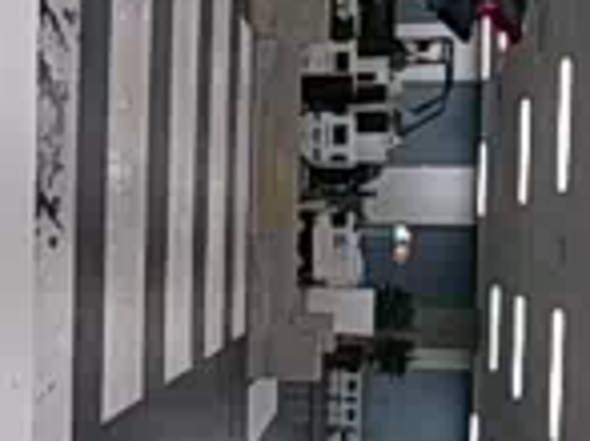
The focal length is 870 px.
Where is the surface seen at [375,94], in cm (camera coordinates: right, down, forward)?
(82.5, -136.1, 972.2)

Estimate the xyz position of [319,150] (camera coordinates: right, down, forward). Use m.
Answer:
(0.215, -0.729, 9.324)

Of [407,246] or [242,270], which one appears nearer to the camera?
[242,270]

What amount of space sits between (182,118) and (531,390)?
6579 millimetres

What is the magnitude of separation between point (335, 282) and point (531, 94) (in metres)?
3.099

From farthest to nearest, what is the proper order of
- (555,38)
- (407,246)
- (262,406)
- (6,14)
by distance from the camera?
(407,246), (555,38), (262,406), (6,14)

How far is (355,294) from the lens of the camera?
11.019 m

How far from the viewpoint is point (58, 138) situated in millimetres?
2658

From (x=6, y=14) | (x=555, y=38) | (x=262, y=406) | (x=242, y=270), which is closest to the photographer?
(x=6, y=14)

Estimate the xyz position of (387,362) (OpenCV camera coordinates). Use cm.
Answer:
(127.8, 206.5, 1277.2)

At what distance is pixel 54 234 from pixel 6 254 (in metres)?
2.137

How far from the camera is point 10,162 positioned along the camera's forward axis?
0.579 meters

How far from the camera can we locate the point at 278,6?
266.71 inches

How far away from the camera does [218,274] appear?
17.743ft

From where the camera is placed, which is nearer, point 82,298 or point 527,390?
point 82,298

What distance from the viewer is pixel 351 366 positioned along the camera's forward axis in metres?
12.847

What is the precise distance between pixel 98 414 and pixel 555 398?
242.34 inches

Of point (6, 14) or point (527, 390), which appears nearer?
point (6, 14)

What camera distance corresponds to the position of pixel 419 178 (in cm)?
1269.0

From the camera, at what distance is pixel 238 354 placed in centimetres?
621.4

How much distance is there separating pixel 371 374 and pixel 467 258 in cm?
215.9

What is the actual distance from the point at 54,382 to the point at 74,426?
255mm

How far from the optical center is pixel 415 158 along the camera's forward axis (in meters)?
12.730
